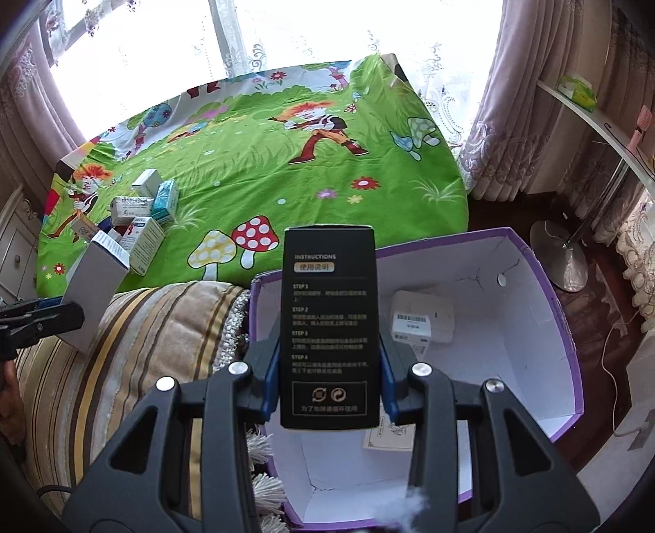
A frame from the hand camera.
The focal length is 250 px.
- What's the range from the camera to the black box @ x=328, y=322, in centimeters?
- About 9.1 cm.
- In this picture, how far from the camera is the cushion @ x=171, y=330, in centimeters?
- About 15.7 cm.
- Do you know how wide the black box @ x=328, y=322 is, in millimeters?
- About 37 mm.
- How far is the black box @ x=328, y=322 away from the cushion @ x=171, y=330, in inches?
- About 5.5 in.
